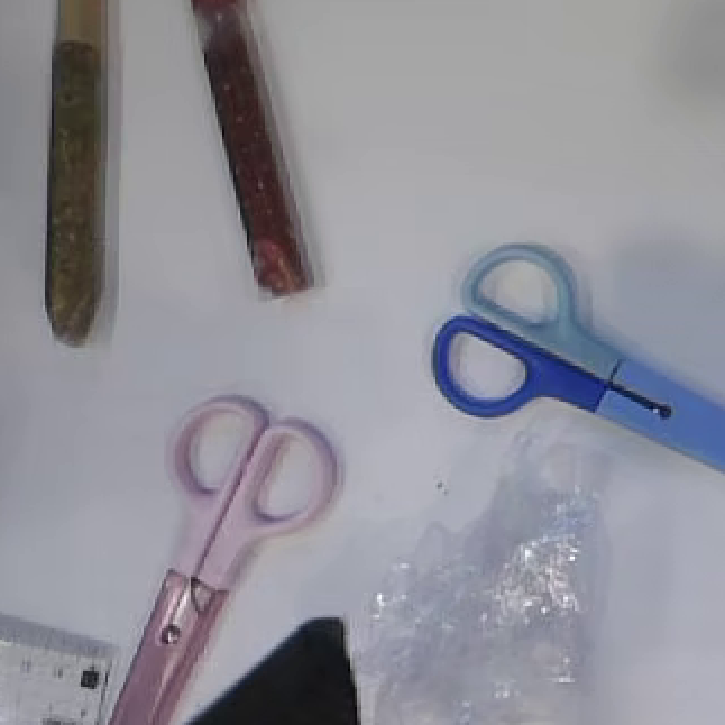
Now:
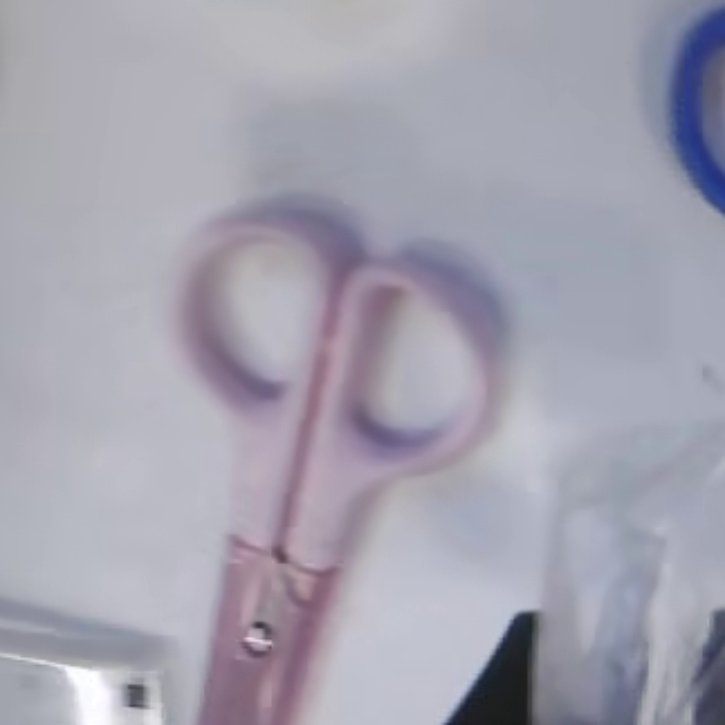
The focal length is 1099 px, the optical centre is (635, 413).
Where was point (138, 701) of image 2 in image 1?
[88, 683]
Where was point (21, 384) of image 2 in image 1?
[75, 484]
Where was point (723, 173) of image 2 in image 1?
[456, 389]
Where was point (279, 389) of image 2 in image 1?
[214, 491]
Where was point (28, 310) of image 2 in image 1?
[92, 443]
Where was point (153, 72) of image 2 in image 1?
[191, 328]
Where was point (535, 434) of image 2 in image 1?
[349, 518]
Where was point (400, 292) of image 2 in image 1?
[289, 438]
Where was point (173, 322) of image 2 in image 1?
[169, 450]
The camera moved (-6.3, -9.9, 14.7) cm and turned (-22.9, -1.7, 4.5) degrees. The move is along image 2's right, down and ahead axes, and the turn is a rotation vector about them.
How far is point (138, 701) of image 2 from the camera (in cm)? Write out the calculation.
In image 1: (88, 683)
Lens distortion: small
Corrected for the turn = (88, 683) rotated by (22.9, 1.7, -4.5) degrees = (145, 276)
Disparity in y = 276 - 701 = -425 px
Pixels from centre = 276 - 413 = -137 px
Depth = (focal length * move down - pixels from centre * move ahead) / disparity = (1099 * (-9.9) - (-137) * 14.7) / (-425) = (-10880.1 - (-2013.9)) / (-425) = -8866.2 / (-425) = 20.9 cm
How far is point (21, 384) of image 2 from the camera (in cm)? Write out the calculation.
In image 1: (75, 484)
Lens distortion: small
Corrected for the turn = (75, 484) rotated by (22.9, 1.7, -4.5) degrees = (80, 79)
Disparity in y = 79 - 384 = -305 px
Pixels from centre = 79 - 413 = -334 px
Depth = (focal length * move down - pixels from centre * move ahead) / disparity = (1099 * (-9.9) - (-334) * 14.7) / (-305) = (-10880.1 - (-4909.8)) / (-305) = -5970.3 / (-305) = 19.6 cm
